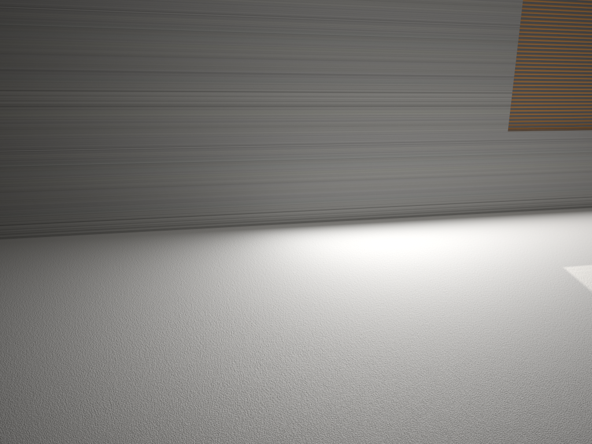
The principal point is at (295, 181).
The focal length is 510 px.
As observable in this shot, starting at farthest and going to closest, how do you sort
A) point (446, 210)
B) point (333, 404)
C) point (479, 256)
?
point (446, 210) → point (479, 256) → point (333, 404)

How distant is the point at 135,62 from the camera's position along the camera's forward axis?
328 cm

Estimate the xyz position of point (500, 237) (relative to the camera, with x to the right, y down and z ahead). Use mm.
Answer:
(1425, 396, 3564)

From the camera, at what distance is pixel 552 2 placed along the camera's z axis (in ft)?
12.9

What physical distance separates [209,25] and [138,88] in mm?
616

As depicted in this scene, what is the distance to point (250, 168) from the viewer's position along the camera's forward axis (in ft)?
11.9

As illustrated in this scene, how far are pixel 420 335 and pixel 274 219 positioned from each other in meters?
1.68

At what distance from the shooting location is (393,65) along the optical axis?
3.67 metres

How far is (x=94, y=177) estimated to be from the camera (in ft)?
11.1

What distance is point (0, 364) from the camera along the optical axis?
201 cm

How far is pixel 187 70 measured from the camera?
3.37m

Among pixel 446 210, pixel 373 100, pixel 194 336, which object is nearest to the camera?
pixel 194 336

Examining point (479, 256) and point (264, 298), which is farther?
point (479, 256)

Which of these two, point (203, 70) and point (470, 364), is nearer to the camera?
point (470, 364)

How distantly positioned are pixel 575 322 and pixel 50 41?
10.8ft

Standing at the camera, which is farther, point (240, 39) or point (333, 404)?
point (240, 39)

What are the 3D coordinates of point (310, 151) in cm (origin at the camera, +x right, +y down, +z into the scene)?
(10, -22, 368)

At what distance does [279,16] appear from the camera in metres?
3.42

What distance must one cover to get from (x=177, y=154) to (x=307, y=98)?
0.98 metres

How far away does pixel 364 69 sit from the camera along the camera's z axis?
3.63 m

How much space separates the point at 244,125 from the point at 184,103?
43 cm

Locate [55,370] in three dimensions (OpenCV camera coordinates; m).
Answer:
(-0.93, 0.73, 1.98)

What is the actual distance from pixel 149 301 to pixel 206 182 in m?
1.19
